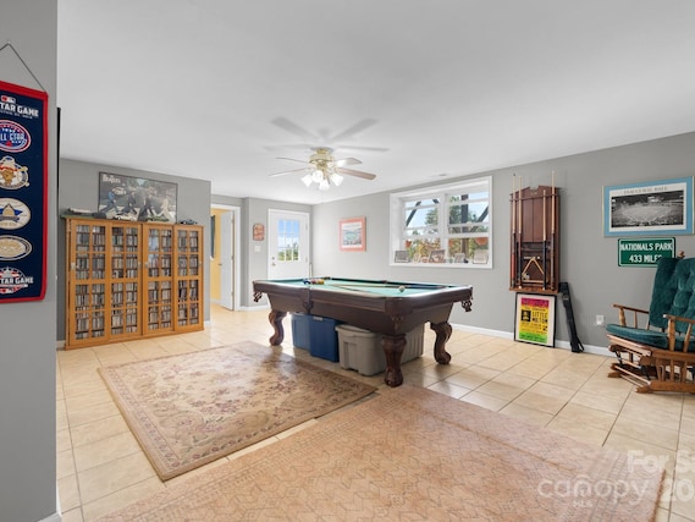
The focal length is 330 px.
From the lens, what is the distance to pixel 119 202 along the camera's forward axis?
5.05 meters

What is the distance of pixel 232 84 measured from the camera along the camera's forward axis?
2.61m

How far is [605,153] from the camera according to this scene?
3.91 m

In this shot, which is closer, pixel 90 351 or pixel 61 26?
pixel 61 26

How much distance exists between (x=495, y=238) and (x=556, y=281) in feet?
3.43

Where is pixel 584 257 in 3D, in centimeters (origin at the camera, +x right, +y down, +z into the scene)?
(300, -4, 408)

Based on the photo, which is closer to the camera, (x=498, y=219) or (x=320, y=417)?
(x=320, y=417)

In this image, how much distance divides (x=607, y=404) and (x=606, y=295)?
180cm

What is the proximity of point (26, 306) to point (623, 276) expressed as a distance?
5166mm

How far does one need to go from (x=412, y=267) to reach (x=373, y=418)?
3.87 metres

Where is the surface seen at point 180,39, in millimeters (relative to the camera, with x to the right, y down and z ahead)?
(-1010, -1342, 2085)

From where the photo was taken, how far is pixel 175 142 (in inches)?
155

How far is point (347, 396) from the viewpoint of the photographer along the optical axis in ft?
9.32

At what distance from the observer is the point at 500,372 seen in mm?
3415

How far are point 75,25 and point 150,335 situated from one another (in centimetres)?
407

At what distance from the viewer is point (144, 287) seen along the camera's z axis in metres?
4.95

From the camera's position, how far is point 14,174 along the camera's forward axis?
1.43 metres

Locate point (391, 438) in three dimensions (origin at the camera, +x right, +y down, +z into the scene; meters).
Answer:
(0.29, 1.17, 2.19)

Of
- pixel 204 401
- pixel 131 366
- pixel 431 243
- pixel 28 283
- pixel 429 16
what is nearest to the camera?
pixel 28 283

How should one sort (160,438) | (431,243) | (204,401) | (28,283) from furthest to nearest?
1. (431,243)
2. (204,401)
3. (160,438)
4. (28,283)

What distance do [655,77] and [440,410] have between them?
2961 mm

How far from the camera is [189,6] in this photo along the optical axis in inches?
71.1

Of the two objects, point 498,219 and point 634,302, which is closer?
point 634,302
